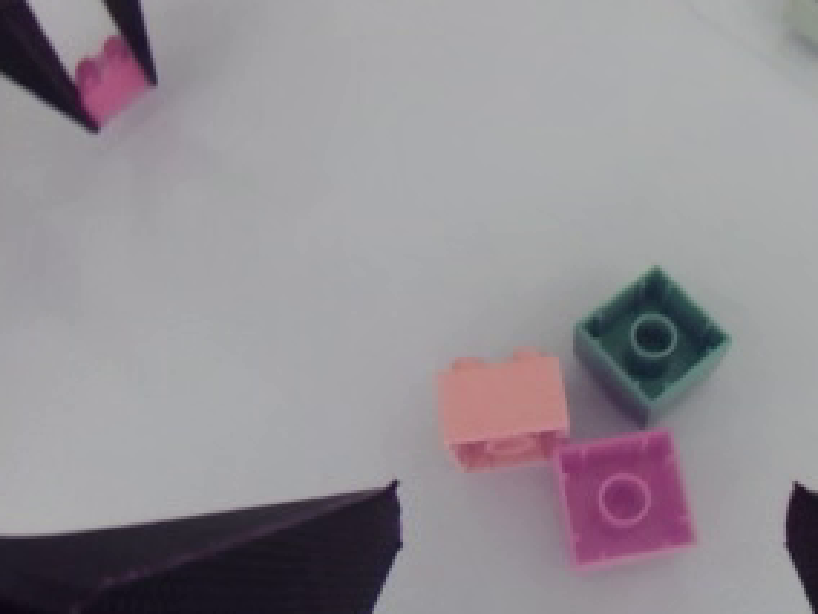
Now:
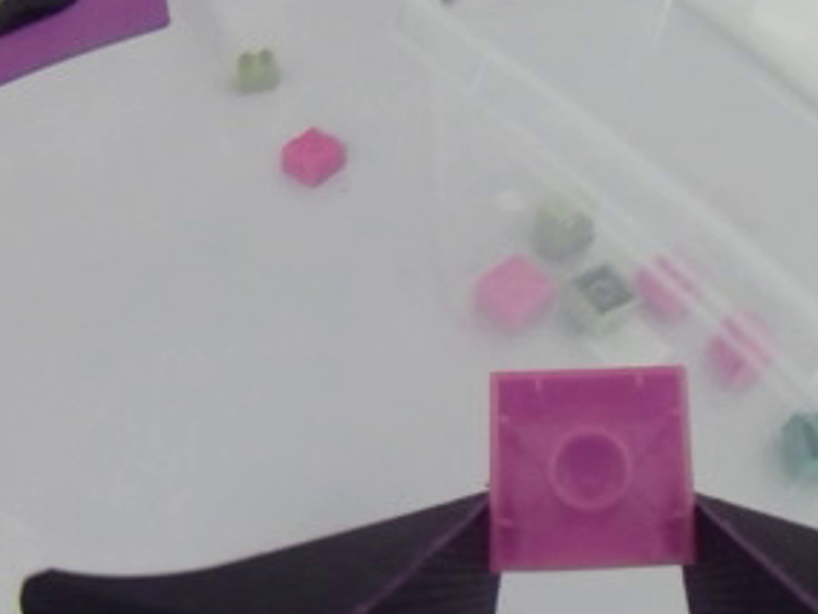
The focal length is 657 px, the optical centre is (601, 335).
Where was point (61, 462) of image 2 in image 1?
[203, 221]
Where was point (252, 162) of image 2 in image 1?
out of view
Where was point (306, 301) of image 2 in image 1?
[519, 16]
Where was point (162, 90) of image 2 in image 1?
out of view
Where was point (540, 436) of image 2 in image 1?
moved
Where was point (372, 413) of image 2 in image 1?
[625, 117]
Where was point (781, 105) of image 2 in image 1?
out of view
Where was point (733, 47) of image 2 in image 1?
out of view
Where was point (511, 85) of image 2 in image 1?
out of view
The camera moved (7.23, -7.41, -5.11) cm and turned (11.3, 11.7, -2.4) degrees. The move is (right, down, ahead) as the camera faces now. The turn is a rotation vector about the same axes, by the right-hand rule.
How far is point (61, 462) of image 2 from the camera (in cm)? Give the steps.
Same point in image 1: (203, 221)
Lens distortion: too large to triangulate
Depth by eye ~ 23.8 cm
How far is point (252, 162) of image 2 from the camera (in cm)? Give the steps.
Same point in image 1: out of view, so can't triangulate
Depth by eye ~ 39.0 cm
